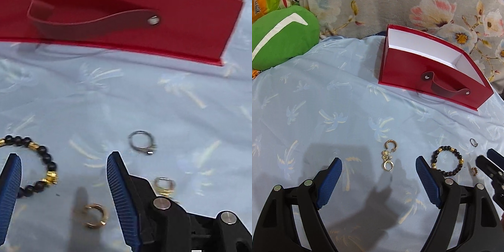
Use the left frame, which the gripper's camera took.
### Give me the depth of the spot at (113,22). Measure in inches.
approx. 8.6 inches

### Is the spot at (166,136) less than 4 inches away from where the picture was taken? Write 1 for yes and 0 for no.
0

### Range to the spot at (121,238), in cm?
approx. 14.4 centimeters

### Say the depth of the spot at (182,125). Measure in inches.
approx. 8.2 inches

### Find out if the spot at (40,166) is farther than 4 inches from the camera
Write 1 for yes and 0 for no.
1

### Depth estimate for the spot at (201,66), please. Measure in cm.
approx. 26.3 centimeters

